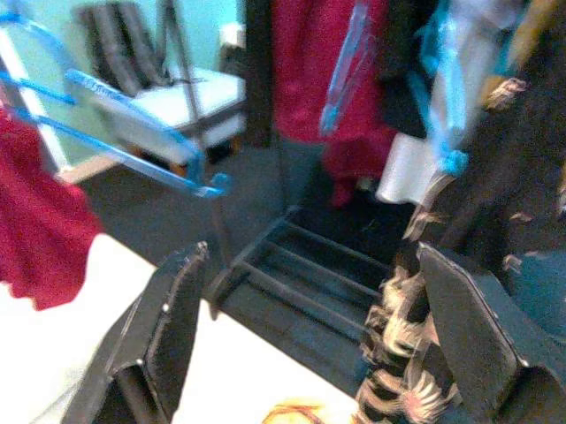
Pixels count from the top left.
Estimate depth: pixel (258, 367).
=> About 0.981 m.
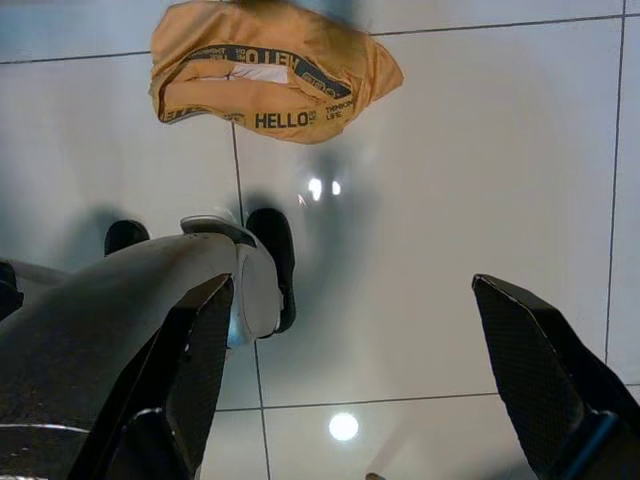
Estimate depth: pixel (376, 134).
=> About 0.608 m.
